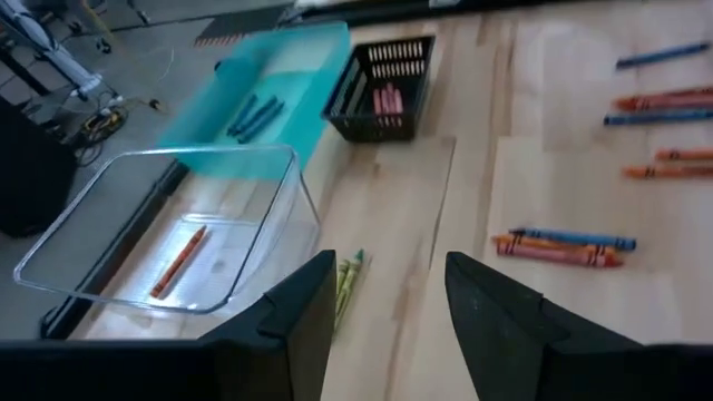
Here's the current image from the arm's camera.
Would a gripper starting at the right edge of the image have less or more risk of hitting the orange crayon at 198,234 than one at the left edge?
less
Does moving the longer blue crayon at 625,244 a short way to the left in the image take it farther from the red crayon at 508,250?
no
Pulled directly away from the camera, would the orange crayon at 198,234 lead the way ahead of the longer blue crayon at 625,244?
yes
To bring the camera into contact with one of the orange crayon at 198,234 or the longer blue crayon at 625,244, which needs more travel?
the orange crayon
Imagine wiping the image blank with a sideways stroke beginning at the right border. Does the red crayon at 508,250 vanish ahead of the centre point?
yes
